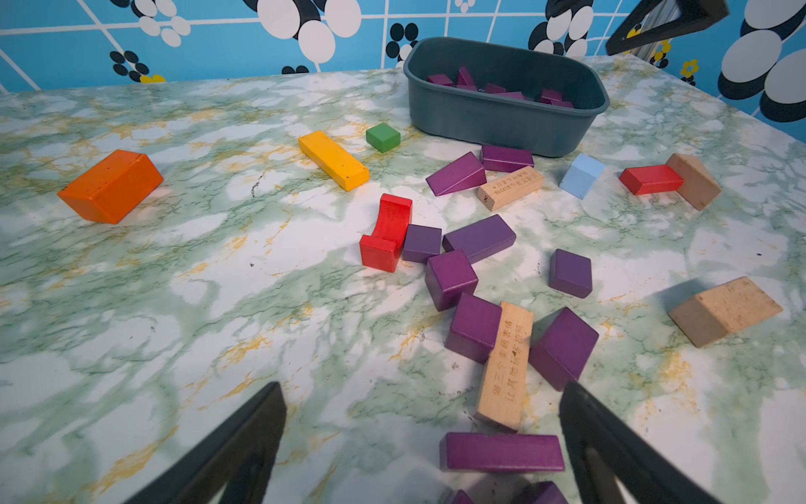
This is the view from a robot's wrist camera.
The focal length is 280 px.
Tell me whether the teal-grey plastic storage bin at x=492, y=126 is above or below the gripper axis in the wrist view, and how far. Up by 44 mm
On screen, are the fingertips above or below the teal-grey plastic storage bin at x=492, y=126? Below
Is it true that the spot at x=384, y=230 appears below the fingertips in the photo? No
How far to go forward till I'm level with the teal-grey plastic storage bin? 294 mm
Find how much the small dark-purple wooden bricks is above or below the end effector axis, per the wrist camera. Down by 70 mm
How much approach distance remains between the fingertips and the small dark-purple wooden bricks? 21 mm
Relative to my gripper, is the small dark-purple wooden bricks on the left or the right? Right
